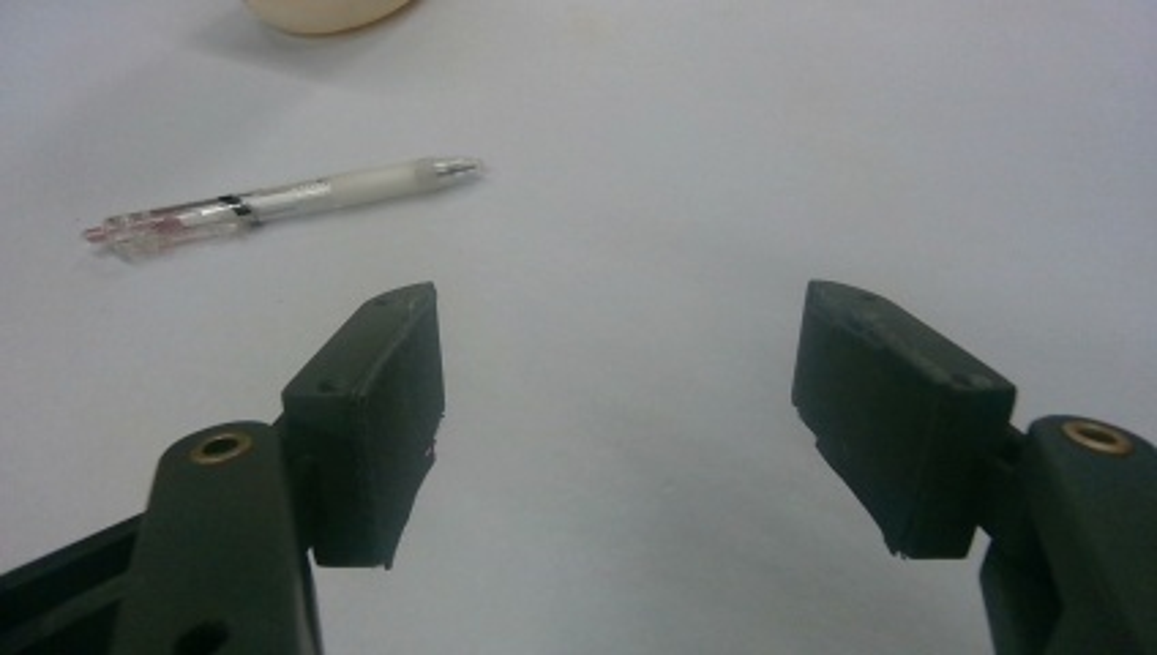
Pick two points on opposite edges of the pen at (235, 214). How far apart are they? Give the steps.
True size ~ 14.8 cm
Edge pixels: (93, 243), (481, 166)
Apparent size = sqrt((481 - 93)**2 + (243 - 166)**2) = 396 px
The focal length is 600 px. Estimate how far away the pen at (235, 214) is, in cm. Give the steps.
Depth = focal length * true size / apparent size = 600 * 14.8 / 396 = 22.4 cm
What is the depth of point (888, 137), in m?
0.203
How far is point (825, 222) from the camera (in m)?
0.187
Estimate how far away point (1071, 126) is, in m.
0.196
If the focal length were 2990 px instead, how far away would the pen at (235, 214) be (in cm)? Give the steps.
Depth = focal length * true size / apparent size = 2990 * 14.8 / 396 = 111.7 cm
